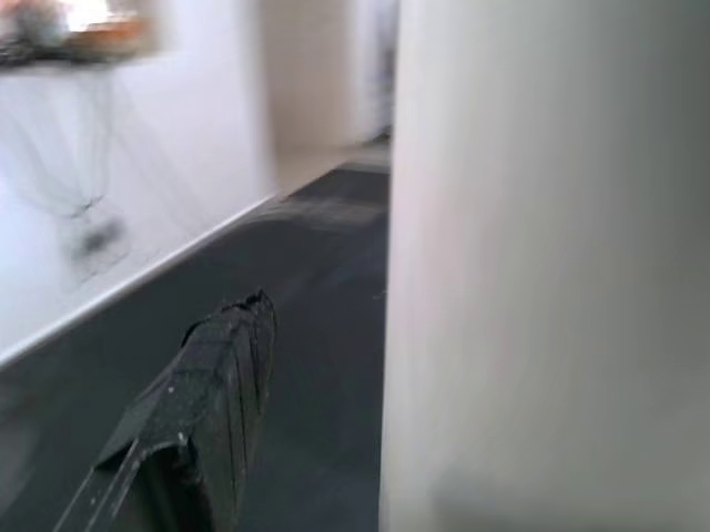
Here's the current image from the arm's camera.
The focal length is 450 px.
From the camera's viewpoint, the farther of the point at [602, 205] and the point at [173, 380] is the point at [173, 380].
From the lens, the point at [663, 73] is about 1.5in away.
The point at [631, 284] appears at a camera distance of 1.6in.
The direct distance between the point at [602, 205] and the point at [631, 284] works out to 0.3in.
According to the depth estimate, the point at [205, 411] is 2.6in from the camera.
